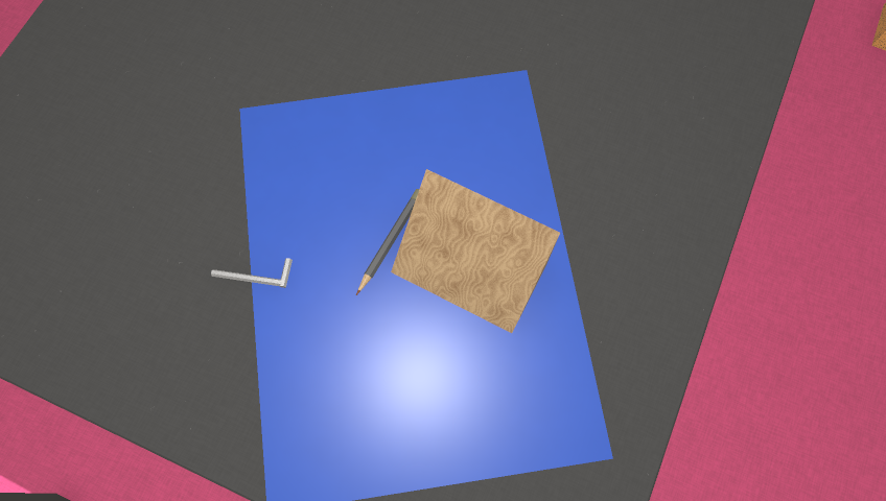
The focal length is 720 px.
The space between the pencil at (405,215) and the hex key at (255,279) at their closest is 7 centimeters.
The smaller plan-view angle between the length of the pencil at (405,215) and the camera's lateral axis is 61°.
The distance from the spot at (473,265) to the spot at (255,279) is 23 centimeters.
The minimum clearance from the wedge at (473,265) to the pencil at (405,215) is 1 centimeter.
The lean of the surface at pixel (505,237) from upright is 42°.
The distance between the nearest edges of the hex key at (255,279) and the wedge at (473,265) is 10 centimeters.
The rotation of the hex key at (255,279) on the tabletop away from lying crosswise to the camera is 9°.
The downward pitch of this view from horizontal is 71°.
